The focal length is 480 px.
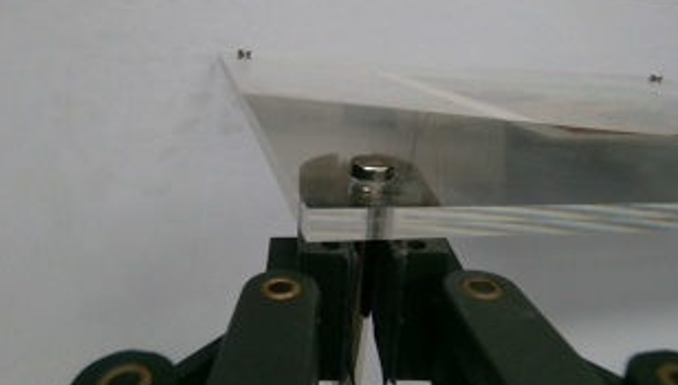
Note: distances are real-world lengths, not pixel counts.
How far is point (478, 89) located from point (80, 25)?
0.260 metres

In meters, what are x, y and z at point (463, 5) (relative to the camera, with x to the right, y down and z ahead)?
(0.110, -0.167, 0.431)

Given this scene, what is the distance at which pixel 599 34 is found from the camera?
1.457 ft

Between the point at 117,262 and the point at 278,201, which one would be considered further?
the point at 278,201

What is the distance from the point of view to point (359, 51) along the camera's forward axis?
1.090 feet

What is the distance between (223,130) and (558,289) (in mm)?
173

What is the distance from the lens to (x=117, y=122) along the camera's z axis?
9.12 inches

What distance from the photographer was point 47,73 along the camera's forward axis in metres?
0.249

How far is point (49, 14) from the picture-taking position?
291mm

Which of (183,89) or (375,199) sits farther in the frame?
(183,89)

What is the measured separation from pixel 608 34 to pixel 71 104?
1.472 ft

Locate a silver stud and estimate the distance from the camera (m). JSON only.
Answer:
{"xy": [370, 168], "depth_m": 0.090}

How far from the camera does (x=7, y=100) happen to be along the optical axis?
22.7 cm

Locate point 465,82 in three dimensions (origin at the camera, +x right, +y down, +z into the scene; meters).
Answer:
(0.084, -0.074, 0.326)

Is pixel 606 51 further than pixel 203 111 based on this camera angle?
Yes

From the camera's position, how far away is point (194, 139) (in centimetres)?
23.4

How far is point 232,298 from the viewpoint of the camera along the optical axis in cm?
17.6

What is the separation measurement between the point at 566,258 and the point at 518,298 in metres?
0.173
